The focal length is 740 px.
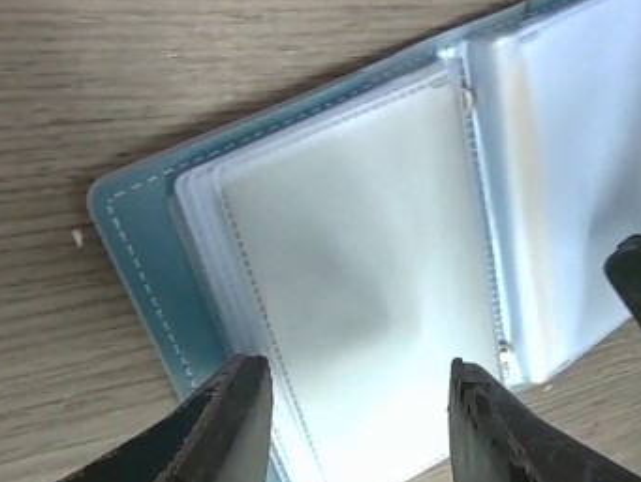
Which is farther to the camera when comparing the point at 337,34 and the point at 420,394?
the point at 420,394

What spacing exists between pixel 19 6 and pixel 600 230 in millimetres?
140

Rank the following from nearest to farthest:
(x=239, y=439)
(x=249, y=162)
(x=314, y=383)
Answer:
(x=239, y=439) < (x=249, y=162) < (x=314, y=383)

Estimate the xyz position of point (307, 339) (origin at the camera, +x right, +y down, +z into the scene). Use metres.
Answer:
(-0.003, 0.021, 0.156)

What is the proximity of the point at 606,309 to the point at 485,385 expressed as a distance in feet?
0.30

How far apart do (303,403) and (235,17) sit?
0.263 feet

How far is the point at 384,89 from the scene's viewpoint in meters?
0.15

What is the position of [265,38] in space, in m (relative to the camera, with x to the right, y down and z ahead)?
(-0.010, -0.037, 0.141)

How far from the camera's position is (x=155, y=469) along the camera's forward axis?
0.09 meters

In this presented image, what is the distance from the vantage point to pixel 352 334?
0.16 m

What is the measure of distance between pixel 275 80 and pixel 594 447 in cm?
17.0

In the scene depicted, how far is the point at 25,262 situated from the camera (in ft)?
0.44

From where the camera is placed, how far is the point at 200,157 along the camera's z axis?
0.14m

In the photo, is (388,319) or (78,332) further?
(388,319)

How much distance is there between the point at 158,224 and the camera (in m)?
0.14

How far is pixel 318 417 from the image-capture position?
6.45 inches

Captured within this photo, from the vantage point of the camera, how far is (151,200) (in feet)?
0.45

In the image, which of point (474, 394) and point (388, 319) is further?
point (388, 319)

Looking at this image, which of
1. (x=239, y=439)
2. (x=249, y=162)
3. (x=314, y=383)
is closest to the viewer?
(x=239, y=439)

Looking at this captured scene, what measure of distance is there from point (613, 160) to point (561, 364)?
56 mm

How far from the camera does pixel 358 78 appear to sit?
0.494ft

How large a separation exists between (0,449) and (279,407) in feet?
0.18

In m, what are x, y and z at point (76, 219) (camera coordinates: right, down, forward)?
(-0.043, -0.004, 0.136)
